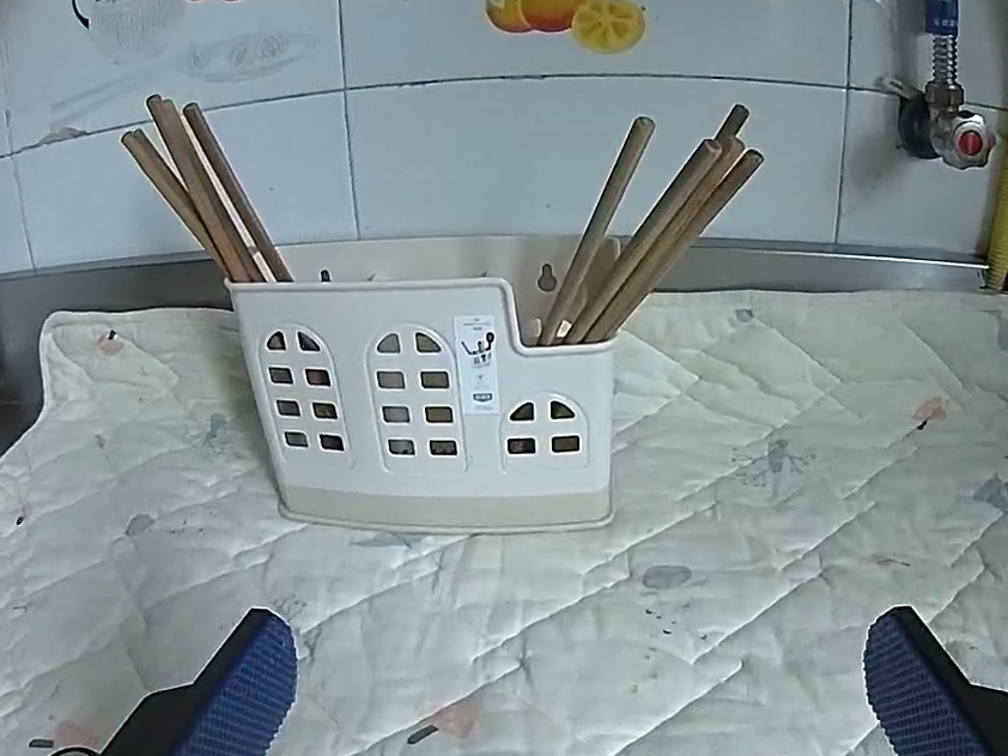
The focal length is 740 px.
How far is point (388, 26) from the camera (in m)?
0.42
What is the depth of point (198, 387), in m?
0.51
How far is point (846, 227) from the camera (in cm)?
46.8
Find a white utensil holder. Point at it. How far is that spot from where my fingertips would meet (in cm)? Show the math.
Where the fingertips would meet: pixel (581, 616), depth: about 12.9 cm
White utensil holder: pixel (407, 405), depth: about 35.7 cm
Forward = object depth - fingertip depth = 35.7 - 12.9 = 22.8 cm
Right of the fingertips: about -8.3 cm
Down from the fingertips: about -4.0 cm
Distance = sqrt(forward^2 + right^2 + down^2) = sqrt(22.8^2 + (-8.3)^2 + (-4.0)^2) = 24.6 cm
